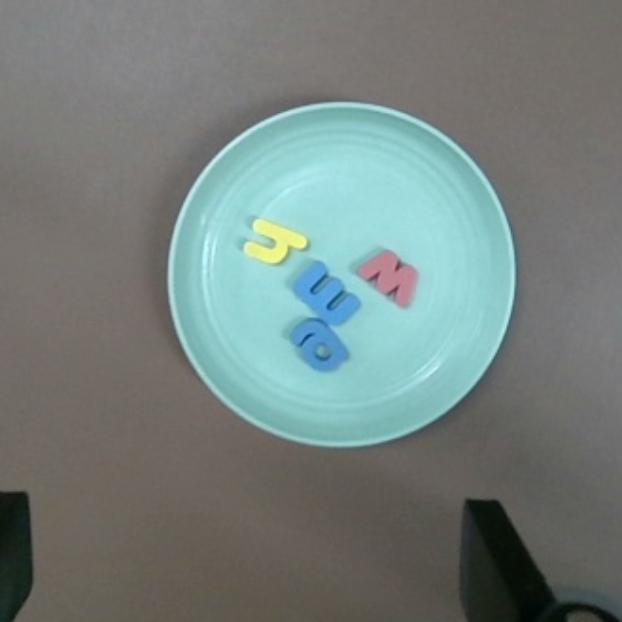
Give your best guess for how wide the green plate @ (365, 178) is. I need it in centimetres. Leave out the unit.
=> 19.9
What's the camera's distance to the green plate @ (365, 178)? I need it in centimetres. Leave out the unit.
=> 43.7
